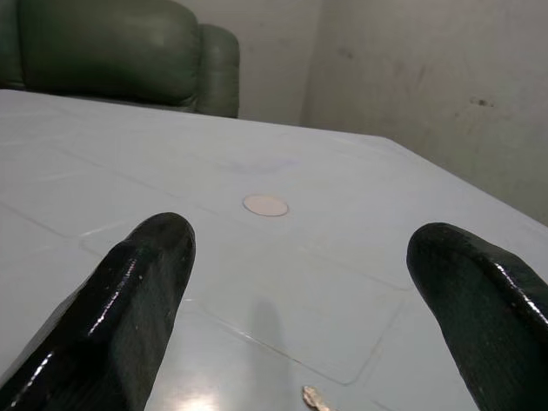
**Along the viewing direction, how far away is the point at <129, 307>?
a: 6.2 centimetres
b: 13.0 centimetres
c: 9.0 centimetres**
a

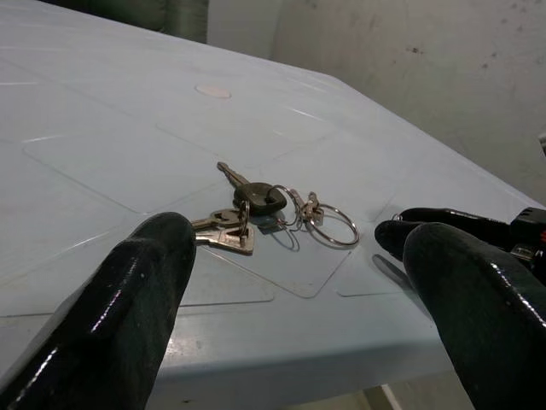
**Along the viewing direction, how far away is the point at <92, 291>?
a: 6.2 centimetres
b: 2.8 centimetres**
a

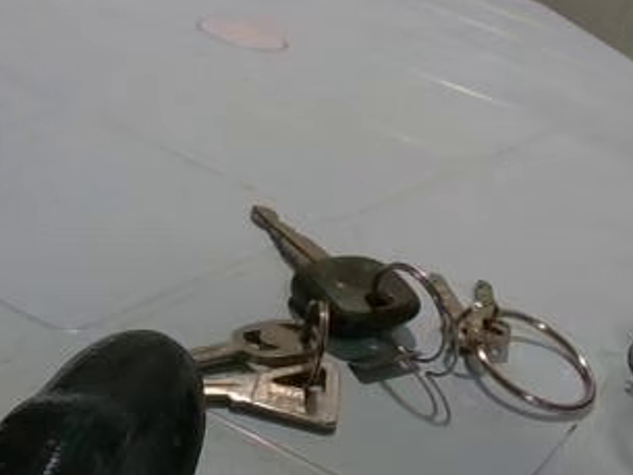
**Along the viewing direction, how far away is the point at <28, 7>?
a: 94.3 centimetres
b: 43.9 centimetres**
b

